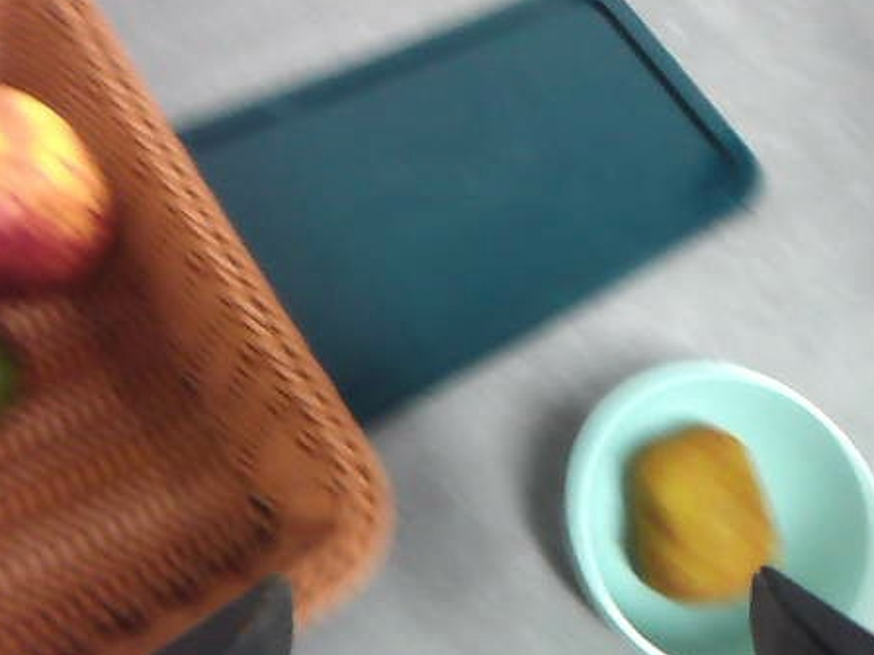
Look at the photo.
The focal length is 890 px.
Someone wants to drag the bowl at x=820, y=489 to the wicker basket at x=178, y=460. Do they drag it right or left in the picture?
left
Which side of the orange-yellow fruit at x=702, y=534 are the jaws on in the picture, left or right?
left
